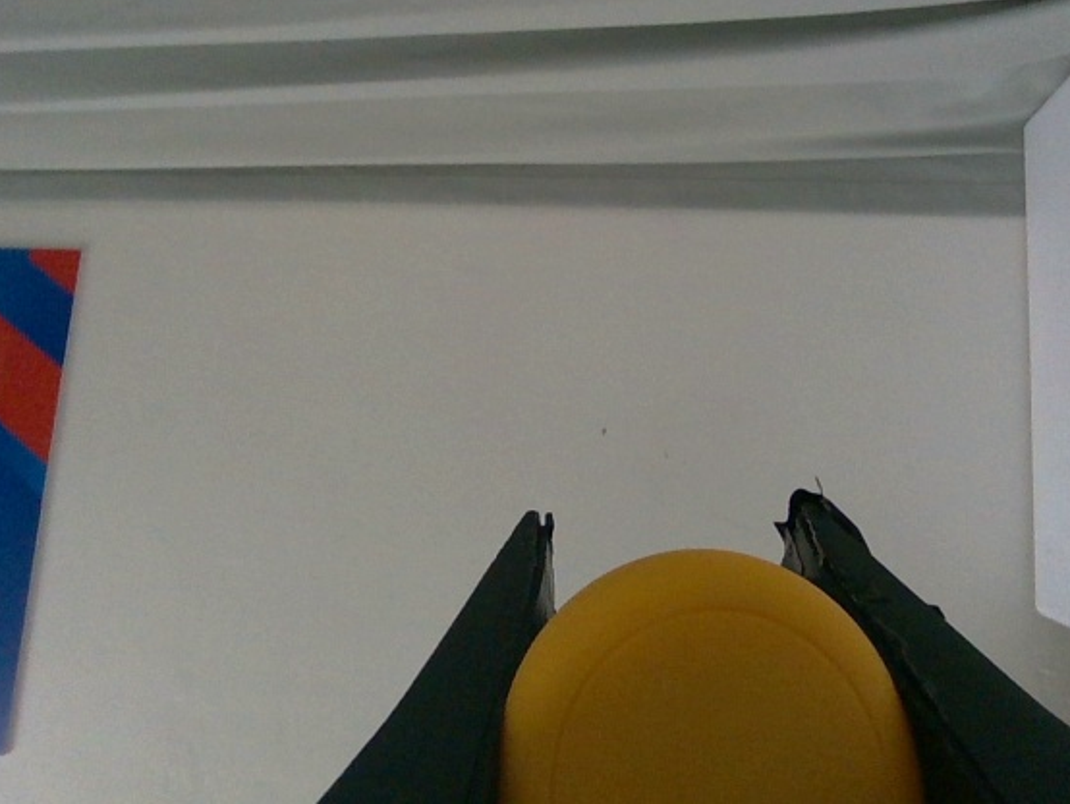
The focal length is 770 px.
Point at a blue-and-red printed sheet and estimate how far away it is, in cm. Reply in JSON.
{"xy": [6, 497], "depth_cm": 87.3}
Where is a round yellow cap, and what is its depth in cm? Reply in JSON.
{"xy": [711, 687], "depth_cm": 6.4}
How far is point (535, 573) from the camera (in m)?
0.084
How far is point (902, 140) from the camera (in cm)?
74.4
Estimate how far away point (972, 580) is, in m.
0.709
